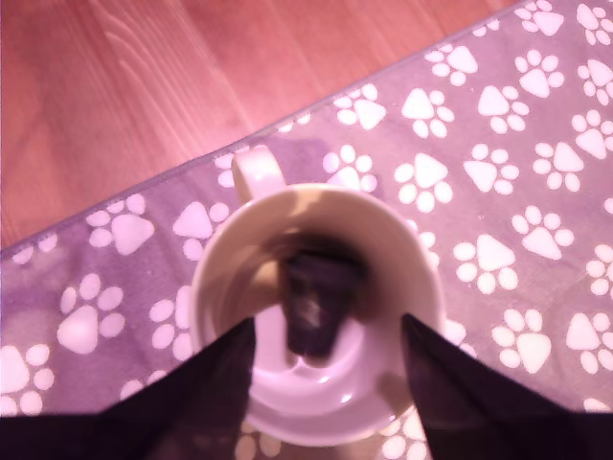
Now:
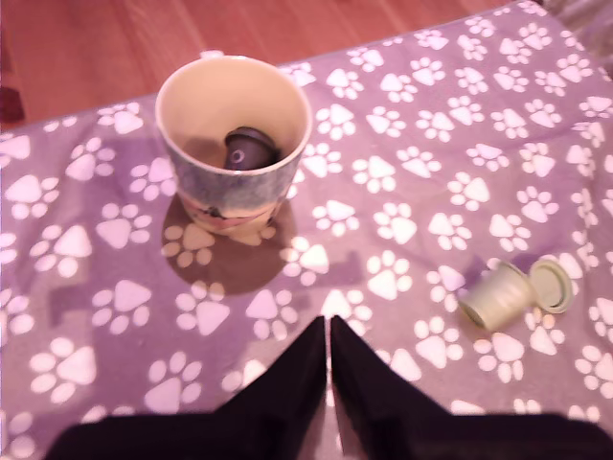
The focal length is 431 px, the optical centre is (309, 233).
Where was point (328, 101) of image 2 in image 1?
[407, 146]
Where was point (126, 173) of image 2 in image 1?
[144, 319]
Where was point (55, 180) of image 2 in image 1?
[45, 350]
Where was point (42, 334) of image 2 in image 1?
out of view
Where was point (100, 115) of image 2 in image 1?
[91, 226]
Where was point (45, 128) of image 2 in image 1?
[15, 259]
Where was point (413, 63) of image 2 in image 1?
[518, 62]
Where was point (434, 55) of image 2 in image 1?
[546, 45]
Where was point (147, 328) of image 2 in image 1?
out of view
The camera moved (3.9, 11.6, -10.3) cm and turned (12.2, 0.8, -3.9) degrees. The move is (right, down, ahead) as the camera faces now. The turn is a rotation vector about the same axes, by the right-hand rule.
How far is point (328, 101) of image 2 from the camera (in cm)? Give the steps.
In image 1: (407, 146)
Lens distortion: small
Without the rotation = (407, 146) rotated by (-12.2, -0.8, 3.9) degrees = (401, 245)
Parallax in y = 245 - 101 = 144 px
Pixels from centre = 245 - 233 = 12 px
Depth = (focal length * move down - pixels from centre * move ahead) / parallax = (431 * 11.6 - 12 * (-10.3)) / 144 = (4999.6 - (-123.6)) / 144 = 5123.2 / 144 = 35.6 cm
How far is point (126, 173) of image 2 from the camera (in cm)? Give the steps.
In image 1: (144, 319)
Lens distortion: small
Without the rotation = (144, 319) rotated by (-12.2, -0.8, 3.9) degrees = (117, 408)
Parallax in y = 408 - 173 = 235 px
Pixels from centre = 408 - 233 = 175 px
Depth = (focal length * move down - pixels from centre * move ahead) / parallax = (431 * 11.6 - 175 * (-10.3)) / 235 = (4999.6 - (-1802.5)) / 235 = 6802.1 / 235 = 28.9 cm
